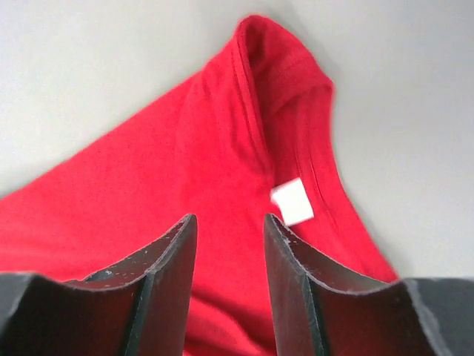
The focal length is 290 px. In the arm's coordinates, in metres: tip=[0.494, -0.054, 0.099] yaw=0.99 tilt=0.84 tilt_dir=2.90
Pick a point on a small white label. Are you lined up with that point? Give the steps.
Small white label: at (289, 196)
Going straight down, the gripper lands at: (262, 199)
Error right in the picture ≈ 0.018 m
Error up in the picture ≈ 0.003 m
Picture right, in the arm's axes = (cos(yaw), sin(yaw)) = (cos(0.99), sin(0.99)) = (0.549, 0.836)
Picture up, in the arm's axes = (-sin(yaw), cos(yaw)) = (-0.836, 0.549)
Move = error right * picture right + error up * picture up = 0.018 * (0.549, 0.836) + 0.003 * (-0.836, 0.549) = (0.007, 0.017) m
Goal = tip + move = (0.494, -0.054) + (0.007, 0.017) = (0.501, -0.037) m
Distance to move = sqrt(0.007^2 + 0.017^2) = 0.018 m
Lined up (within 0.02 m)? 0.018 < 0.02, so yes
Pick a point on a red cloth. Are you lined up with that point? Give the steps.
Red cloth: at (242, 129)
Going straight down, the gripper lands at: (262, 199)
Error right in the picture ≈ -0.010 m
Error up in the picture ≈ 0.050 m
Picture right, in the arm's axes = (cos(yaw), sin(yaw)) = (cos(0.99), sin(0.99)) = (0.549, 0.836)
Picture up, in the arm's axes = (-sin(yaw), cos(yaw)) = (-0.836, 0.549)
Move = error right * picture right + error up * picture up = -0.010 * (0.549, 0.836) + 0.050 * (-0.836, 0.549) = (-0.047, 0.019) m
Goal = tip + move = (0.494, -0.054) + (-0.047, 0.019) = (0.447, -0.035) m
Distance to move = sqrt((-0.047)^2 + 0.019^2) = 0.051 m
Lined up (within 0.02 m)? 0.051 >= 0.02, so no
